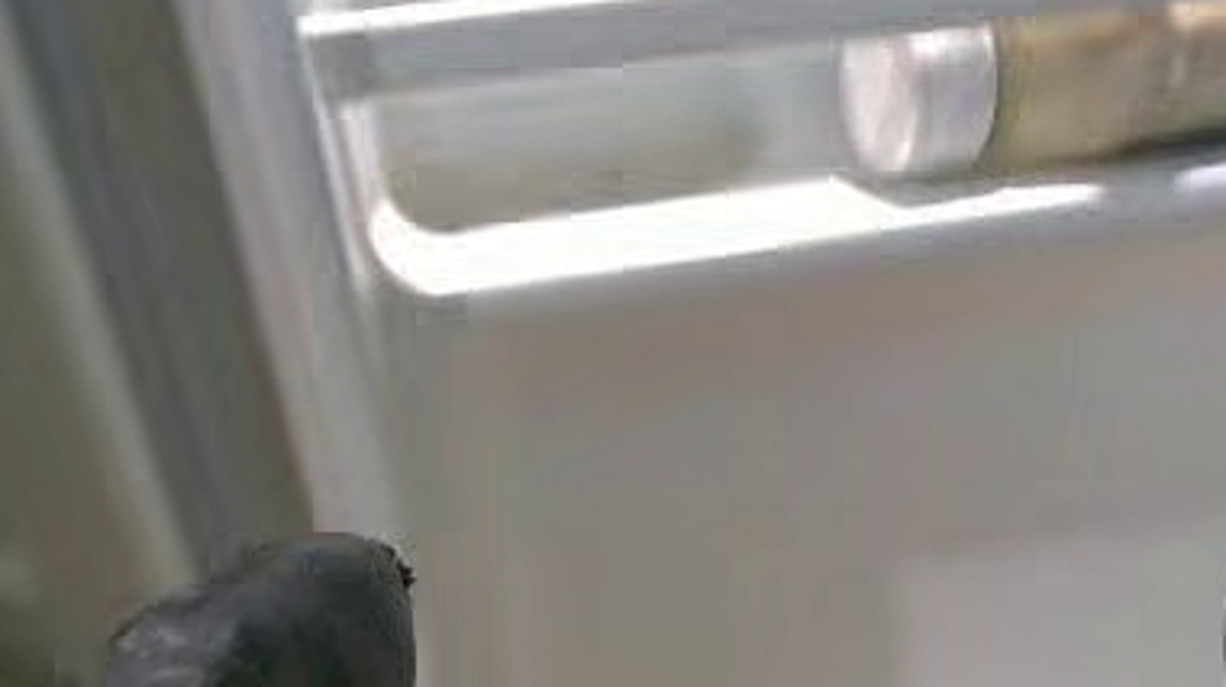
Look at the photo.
Measured across, the white cap near x=924, y=88 comes to 3.0 centimeters.
The distance from the camera to the fridge near x=343, y=146 is 21.6 centimeters.
